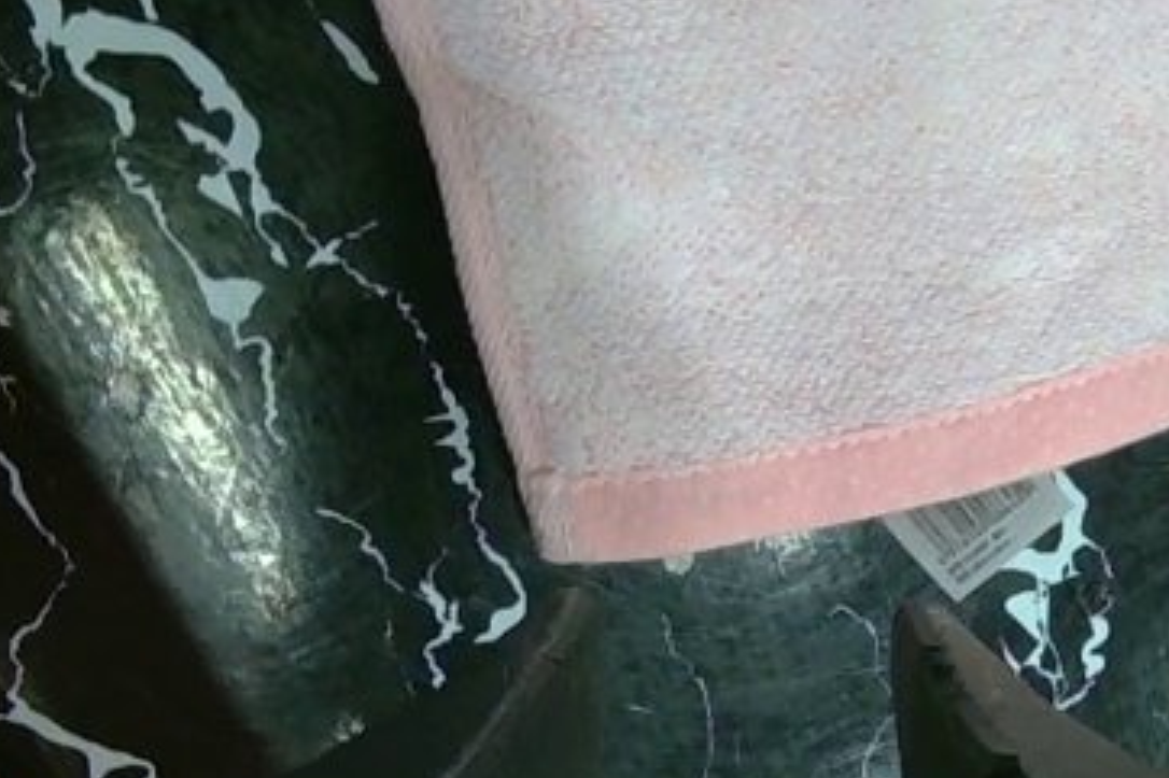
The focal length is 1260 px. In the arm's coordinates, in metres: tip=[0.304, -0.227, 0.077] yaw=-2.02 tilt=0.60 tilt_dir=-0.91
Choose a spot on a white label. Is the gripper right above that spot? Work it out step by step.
White label: pixel (963, 540)
Where the gripper would land: (651, 486)
Error right in the picture: about 0.061 m
Error up in the picture: about -0.021 m
Picture right, in the arm's axes = (cos(yaw), sin(yaw)) = (cos(-2.02), sin(-2.02)) = (-0.434, -0.901)
Picture up, in the arm's axes = (-sin(yaw), cos(yaw)) = (0.901, -0.434)
Move = error right * picture right + error up * picture up = 0.061 * (-0.434, -0.901) + (-0.021) * (0.901, -0.434) = (-0.045, -0.046) m
Goal = tip + move = (0.304, -0.227) + (-0.045, -0.046) = (0.259, -0.273) m
Distance to move = sqrt((-0.045)^2 + (-0.046)^2) = 0.064 m
Lined up (within 0.02 m)? 0.064 >= 0.02, so no
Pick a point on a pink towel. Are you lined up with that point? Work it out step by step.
Pink towel: pixel (947, 85)
Where the gripper would land: (651, 486)
Error right in the picture: about 0.046 m
Error up in the picture: about 0.060 m
Picture right, in the arm's axes = (cos(yaw), sin(yaw)) = (cos(-2.02), sin(-2.02)) = (-0.434, -0.901)
Picture up, in the arm's axes = (-sin(yaw), cos(yaw)) = (0.901, -0.434)
Move = error right * picture right + error up * picture up = 0.046 * (-0.434, -0.901) + 0.060 * (0.901, -0.434) = (0.034, -0.067) m
Goal = tip + move = (0.304, -0.227) + (0.034, -0.067) = (0.338, -0.294) m
Distance to move = sqrt(0.034^2 + (-0.067)^2) = 0.075 m
Lined up (within 0.02 m)? 0.075 >= 0.02, so no
